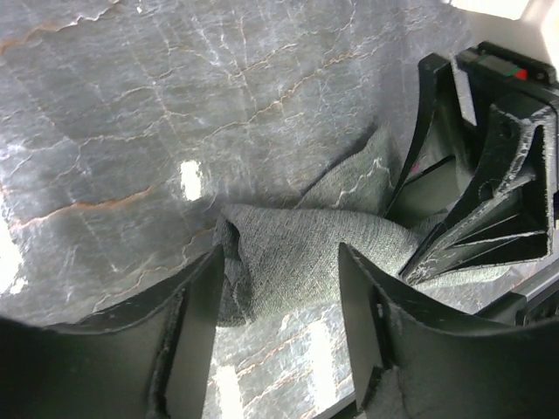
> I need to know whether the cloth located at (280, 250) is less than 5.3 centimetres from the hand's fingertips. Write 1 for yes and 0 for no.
1
